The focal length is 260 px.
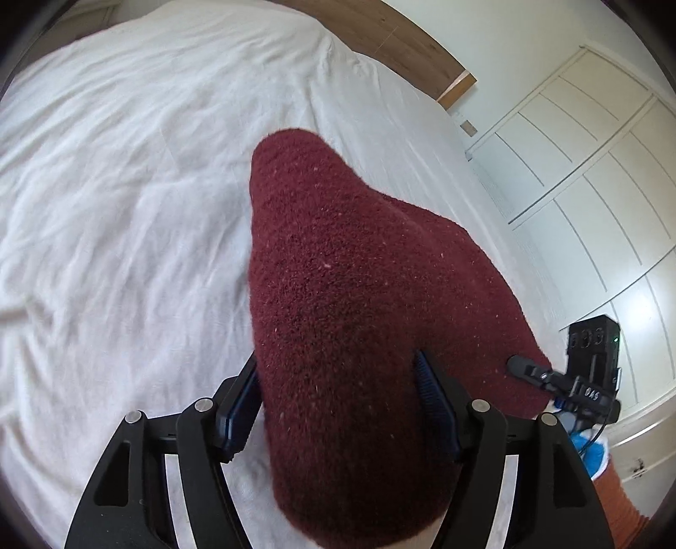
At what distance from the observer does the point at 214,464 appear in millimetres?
50

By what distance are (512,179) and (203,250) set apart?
2075mm

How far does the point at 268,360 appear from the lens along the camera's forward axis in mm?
96

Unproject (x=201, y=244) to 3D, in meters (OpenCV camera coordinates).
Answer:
(-0.086, -0.024, 0.145)

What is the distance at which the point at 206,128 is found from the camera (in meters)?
0.197

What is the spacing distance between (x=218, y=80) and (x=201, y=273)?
0.319 m

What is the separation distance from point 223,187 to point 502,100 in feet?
7.481

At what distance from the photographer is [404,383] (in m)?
0.098

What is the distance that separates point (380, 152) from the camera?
0.409 meters

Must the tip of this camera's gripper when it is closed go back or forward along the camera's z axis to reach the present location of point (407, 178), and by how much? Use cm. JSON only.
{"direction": "forward", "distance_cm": 28.4}

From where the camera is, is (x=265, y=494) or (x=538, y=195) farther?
(x=538, y=195)

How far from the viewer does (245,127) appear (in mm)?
231

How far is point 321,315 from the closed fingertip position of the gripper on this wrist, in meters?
0.037

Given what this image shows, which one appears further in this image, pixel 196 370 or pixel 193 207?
pixel 193 207

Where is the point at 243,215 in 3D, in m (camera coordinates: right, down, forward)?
(-0.070, -0.049, 0.174)

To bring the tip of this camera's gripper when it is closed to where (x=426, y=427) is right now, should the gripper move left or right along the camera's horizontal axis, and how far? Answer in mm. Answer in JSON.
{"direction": "right", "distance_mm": 36}

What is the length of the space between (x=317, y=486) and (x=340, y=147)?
365 millimetres

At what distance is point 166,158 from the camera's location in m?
0.156

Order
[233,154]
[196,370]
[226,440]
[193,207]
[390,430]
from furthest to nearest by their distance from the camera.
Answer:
1. [233,154]
2. [193,207]
3. [196,370]
4. [390,430]
5. [226,440]

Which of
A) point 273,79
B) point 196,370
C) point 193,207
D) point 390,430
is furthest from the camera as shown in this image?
point 273,79

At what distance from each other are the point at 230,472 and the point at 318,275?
0.347 feet

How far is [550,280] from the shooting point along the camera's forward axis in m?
1.201

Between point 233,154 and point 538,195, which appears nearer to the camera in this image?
point 233,154

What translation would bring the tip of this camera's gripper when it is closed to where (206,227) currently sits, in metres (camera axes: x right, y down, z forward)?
(-0.088, -0.072, 0.022)

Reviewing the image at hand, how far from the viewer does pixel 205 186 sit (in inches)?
6.56

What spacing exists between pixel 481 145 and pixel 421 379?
234.0 centimetres

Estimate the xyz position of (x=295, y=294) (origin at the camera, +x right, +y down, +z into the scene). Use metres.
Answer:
(-0.019, 0.005, 0.107)
